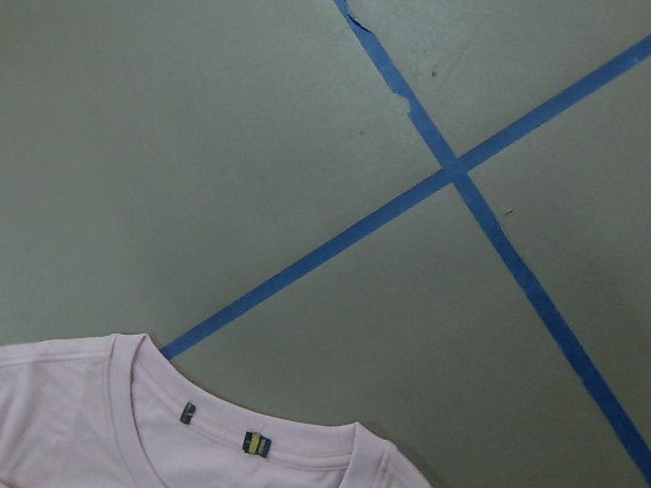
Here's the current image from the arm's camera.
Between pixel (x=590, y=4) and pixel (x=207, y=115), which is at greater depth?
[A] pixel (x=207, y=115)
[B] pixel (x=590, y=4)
A
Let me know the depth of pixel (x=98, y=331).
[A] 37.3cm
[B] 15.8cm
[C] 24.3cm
A
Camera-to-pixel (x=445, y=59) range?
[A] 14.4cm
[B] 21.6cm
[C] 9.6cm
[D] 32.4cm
D
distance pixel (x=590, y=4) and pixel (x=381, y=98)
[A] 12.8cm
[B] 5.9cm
A
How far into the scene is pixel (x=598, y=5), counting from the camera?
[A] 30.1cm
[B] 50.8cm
A
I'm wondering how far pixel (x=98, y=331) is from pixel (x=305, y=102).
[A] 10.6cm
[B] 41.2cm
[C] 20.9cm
C
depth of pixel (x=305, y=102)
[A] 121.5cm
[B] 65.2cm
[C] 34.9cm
C
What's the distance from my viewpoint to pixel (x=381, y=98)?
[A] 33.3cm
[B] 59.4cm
A
